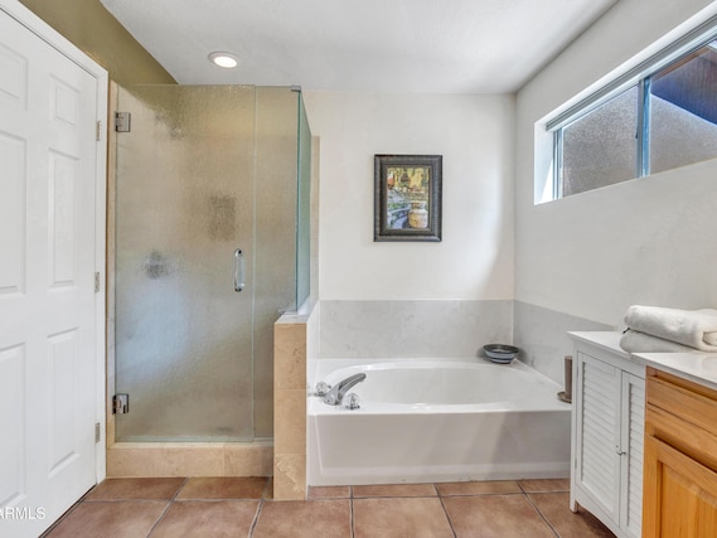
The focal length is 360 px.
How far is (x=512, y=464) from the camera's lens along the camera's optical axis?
1.87 m

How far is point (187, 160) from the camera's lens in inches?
73.9

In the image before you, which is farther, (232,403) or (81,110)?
(232,403)

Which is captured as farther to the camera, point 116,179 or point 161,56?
point 161,56

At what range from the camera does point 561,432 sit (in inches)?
73.8

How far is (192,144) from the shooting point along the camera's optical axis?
1.88 m

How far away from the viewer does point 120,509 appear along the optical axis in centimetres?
162

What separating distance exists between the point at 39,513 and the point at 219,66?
247 cm

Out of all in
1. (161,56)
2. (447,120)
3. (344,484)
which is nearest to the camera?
(344,484)

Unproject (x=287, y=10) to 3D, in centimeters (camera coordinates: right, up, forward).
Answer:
(-34, 126, 177)

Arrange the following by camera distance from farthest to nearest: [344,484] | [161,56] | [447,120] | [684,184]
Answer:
[447,120] → [161,56] → [344,484] → [684,184]

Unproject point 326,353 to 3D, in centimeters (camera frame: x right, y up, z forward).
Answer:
(-23, -62, 269)

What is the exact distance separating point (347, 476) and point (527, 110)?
8.49 feet

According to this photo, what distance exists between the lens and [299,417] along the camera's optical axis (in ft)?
5.65

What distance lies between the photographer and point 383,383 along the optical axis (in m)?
2.56

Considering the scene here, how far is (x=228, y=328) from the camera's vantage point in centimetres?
192

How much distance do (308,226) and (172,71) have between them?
4.42ft

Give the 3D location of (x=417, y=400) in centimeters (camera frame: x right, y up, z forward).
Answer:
(42, -93, 257)

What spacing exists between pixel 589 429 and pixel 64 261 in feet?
7.54

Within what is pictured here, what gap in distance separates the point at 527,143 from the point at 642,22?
993mm

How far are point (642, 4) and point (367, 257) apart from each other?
6.34 feet

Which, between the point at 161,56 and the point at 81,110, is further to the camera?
the point at 161,56

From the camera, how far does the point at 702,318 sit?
3.51ft
